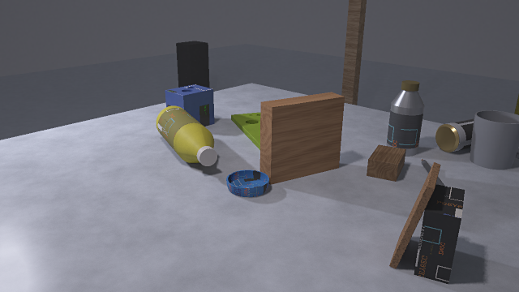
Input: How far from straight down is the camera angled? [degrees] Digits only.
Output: 69
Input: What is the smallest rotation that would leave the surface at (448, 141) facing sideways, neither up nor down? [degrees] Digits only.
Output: 0
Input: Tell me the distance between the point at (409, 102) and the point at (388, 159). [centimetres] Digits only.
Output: 12.8
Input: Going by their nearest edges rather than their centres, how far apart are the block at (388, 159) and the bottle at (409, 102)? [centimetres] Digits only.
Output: 4.1
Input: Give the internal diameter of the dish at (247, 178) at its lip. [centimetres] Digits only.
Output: 6.1
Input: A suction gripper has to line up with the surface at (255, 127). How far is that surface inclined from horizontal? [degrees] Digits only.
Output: 5
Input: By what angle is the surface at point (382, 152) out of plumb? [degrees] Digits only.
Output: 90
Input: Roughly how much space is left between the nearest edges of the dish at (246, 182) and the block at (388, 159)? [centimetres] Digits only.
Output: 16.6
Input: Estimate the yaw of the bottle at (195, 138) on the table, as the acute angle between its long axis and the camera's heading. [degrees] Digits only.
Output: 27
